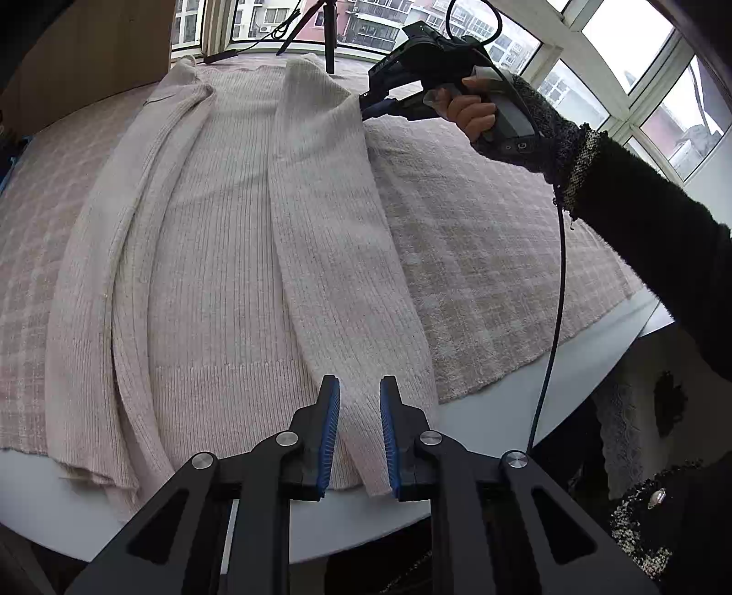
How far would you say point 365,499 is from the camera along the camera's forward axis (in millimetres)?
139

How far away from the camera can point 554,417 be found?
0.647 feet

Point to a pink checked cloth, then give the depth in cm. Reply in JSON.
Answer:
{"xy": [481, 256], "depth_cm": 25.1}

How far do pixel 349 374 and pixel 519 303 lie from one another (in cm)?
18.3

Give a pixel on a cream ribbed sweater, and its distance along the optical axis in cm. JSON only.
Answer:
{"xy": [238, 256], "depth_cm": 17.9}

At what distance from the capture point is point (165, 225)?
0.563 feet

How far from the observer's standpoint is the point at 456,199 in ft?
0.928

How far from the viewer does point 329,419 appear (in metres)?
0.091

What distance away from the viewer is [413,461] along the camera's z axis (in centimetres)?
7.2

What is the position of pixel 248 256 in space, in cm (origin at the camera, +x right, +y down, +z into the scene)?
(-7.7, -3.6, 18.1)

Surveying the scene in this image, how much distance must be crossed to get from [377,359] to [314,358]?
0.123 ft

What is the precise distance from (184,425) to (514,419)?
0.229 metres

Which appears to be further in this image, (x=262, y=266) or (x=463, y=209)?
(x=463, y=209)

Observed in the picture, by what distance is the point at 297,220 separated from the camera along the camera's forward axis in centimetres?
19.6

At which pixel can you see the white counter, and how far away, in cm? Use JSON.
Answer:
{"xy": [366, 517], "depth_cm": 13.3}

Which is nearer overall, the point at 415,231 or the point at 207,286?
the point at 207,286

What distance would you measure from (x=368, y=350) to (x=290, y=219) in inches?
4.30

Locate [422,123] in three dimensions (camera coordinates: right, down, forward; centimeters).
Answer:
(9.4, -28.3, 35.7)

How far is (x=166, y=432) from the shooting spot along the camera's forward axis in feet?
0.404

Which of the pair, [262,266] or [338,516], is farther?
[262,266]
